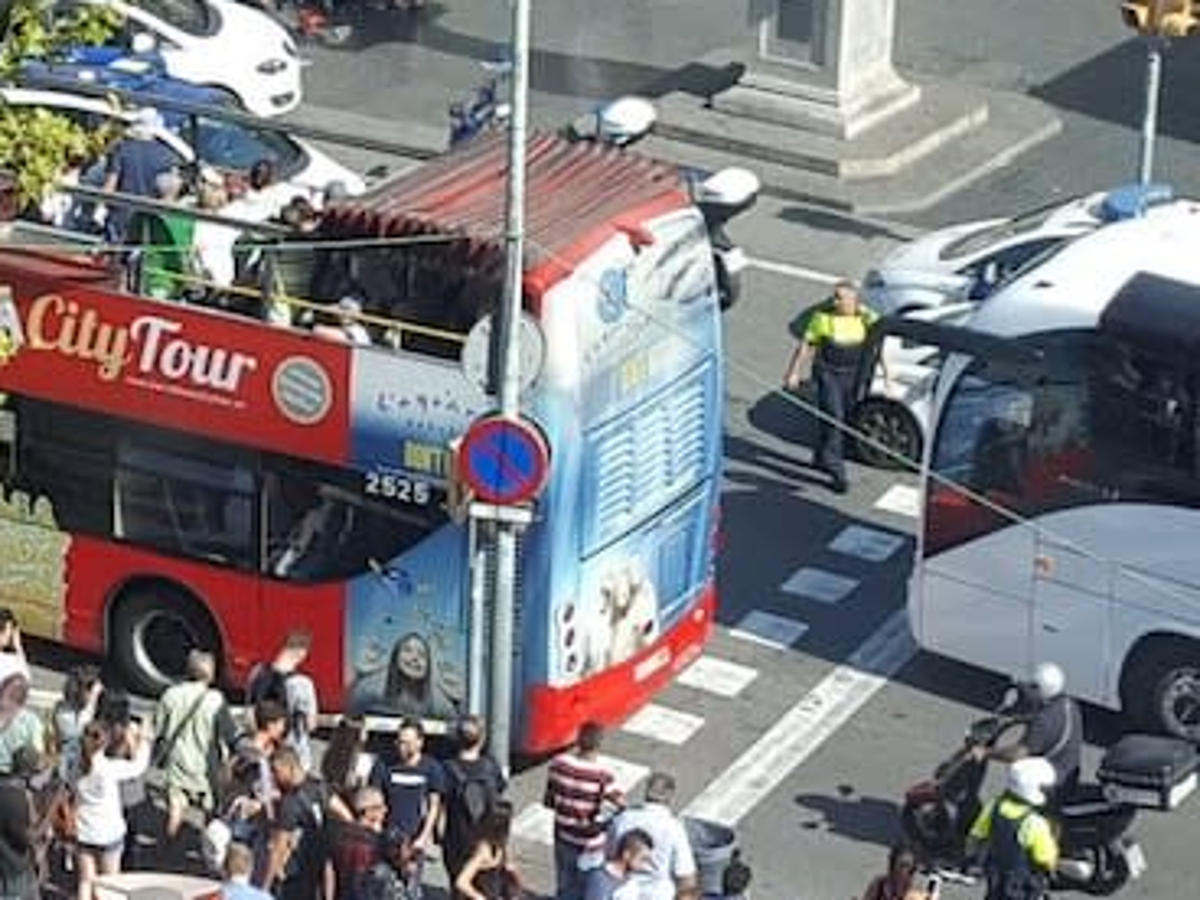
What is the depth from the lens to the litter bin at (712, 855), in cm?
2178.1
